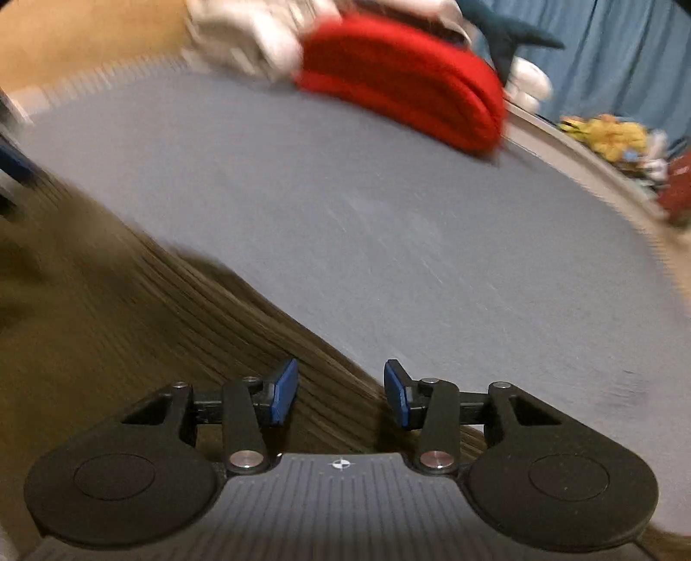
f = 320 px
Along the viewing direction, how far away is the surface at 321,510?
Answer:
about 0.044 m
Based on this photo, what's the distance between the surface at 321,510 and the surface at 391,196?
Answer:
about 0.446 m
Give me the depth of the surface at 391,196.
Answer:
about 0.449 m
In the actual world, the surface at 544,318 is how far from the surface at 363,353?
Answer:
about 0.246 m
